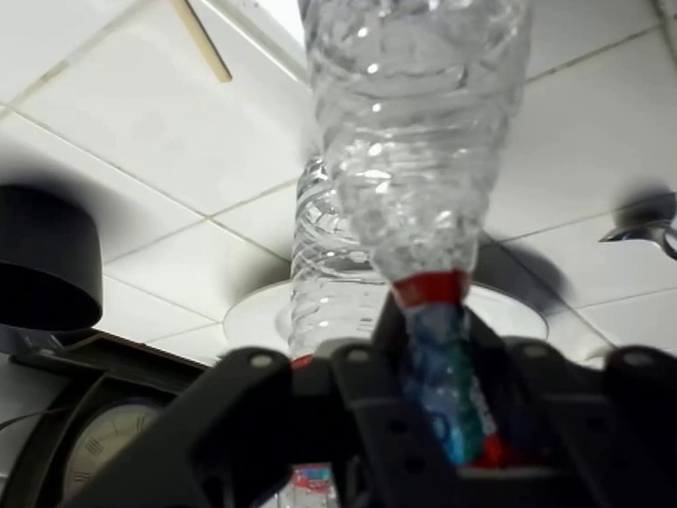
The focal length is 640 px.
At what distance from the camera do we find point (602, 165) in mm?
287

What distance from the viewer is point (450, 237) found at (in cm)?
14.0

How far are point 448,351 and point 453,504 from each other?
0.178 feet

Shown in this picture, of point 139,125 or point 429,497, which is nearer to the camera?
point 429,497

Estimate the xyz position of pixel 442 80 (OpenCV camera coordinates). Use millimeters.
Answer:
(22, -37, 140)

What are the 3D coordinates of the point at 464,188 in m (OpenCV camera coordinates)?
(0.027, -0.014, 0.141)

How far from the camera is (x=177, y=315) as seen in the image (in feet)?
1.527

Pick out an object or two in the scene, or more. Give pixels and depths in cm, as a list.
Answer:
- bottle [418,85]: 14.1 cm

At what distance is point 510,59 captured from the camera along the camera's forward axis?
0.142 metres

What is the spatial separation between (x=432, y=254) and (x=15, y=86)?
19.8cm

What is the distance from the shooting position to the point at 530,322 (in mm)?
391

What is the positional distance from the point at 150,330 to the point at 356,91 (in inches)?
15.49

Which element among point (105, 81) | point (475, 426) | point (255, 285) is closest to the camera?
point (475, 426)

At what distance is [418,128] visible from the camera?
142 millimetres

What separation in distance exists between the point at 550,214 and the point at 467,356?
211 millimetres

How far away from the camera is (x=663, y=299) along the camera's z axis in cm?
40.7

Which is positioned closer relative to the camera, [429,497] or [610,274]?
[429,497]

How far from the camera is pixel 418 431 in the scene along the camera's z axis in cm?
9.5
